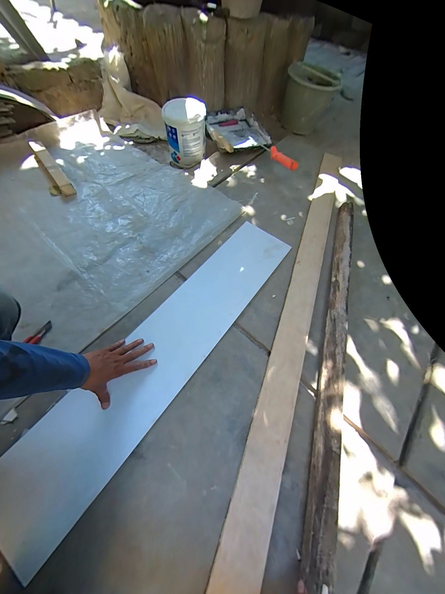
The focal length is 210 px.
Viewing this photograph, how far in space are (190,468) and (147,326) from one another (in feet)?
1.161

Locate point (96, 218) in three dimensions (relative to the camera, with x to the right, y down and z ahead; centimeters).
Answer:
(-46.9, -29.1, 76.8)

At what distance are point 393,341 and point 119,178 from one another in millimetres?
1172

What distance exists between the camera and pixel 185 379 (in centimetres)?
53.1

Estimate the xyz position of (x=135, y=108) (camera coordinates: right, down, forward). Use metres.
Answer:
(-0.467, -1.008, 1.105)

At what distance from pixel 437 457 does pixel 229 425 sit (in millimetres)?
493

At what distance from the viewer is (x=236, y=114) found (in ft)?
3.680

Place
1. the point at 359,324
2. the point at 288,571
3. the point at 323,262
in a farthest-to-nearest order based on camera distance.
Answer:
the point at 323,262
the point at 359,324
the point at 288,571

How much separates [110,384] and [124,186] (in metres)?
0.774

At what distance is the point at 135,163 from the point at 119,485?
115.0cm

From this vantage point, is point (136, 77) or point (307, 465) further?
point (136, 77)

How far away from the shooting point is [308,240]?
2.542ft

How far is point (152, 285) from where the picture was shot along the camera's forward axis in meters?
0.658

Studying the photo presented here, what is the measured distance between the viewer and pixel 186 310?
0.628m

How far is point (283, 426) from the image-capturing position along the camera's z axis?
0.491 meters

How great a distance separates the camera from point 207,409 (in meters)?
0.501

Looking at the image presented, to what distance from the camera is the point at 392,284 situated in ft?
2.327

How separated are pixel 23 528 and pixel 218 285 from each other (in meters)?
0.652

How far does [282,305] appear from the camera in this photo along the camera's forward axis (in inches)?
25.68

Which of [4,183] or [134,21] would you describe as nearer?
[4,183]

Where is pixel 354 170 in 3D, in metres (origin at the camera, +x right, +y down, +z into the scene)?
(0.651, -0.622, 1.017)

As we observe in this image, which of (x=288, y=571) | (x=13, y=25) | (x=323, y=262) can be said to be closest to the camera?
(x=288, y=571)

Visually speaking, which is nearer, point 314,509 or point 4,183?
point 314,509
